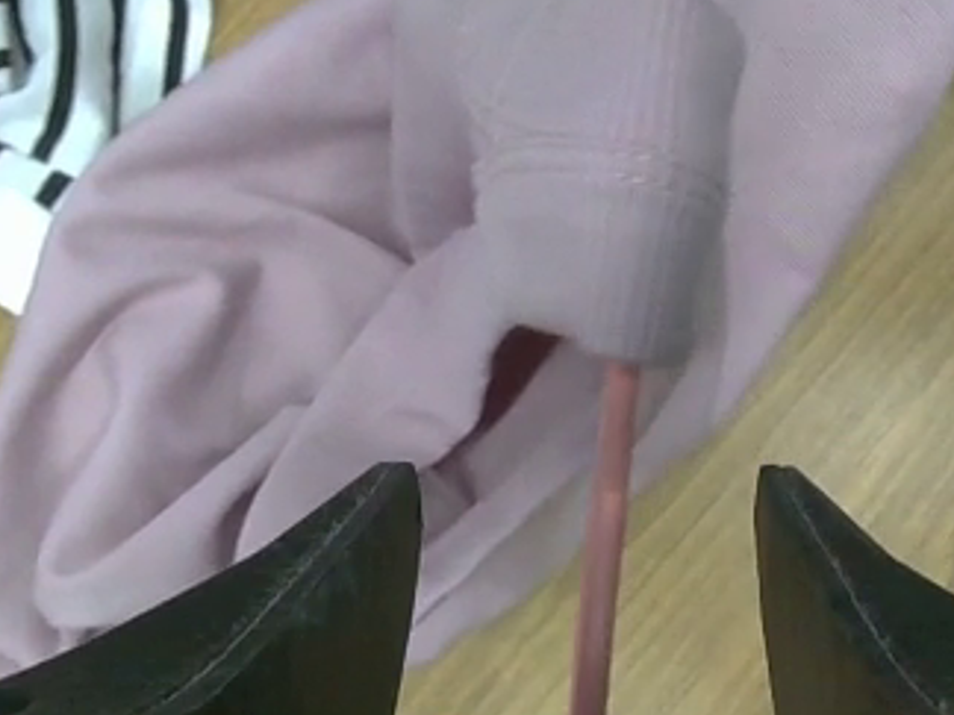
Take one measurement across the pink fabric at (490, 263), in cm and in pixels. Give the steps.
Physical span ≈ 16.9 cm
Edges: (240, 51), (701, 441)
Span in the image = √((701 - 240)² + (441 - 51)²) = 604 px
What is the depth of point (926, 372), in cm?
37.2
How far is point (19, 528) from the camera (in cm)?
30.5
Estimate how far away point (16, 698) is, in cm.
7.4
